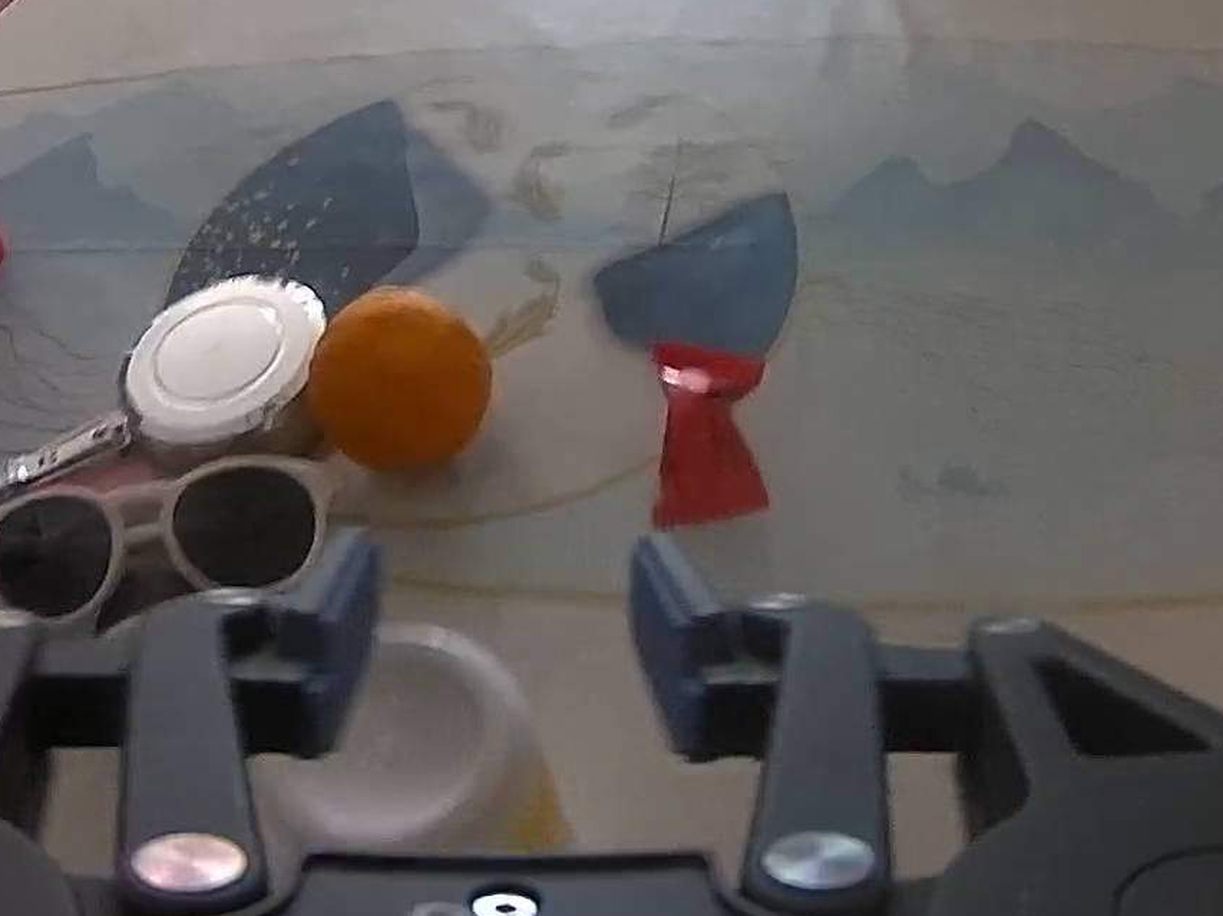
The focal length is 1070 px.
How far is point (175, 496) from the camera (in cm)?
30.5
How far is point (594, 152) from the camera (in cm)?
43.3
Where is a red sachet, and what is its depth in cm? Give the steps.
Location: (710, 478)
Endpoints: (709, 348), (710, 520)
Apparent span = √((710 − 709)² + (520 − 348)²) = 172 px
Physical span ≈ 5.2 cm
Distance from the camera = focal length × physical span ÷ apparent span = 1070 × 5.2 ÷ 172 = 32.3 cm
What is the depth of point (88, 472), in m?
0.343
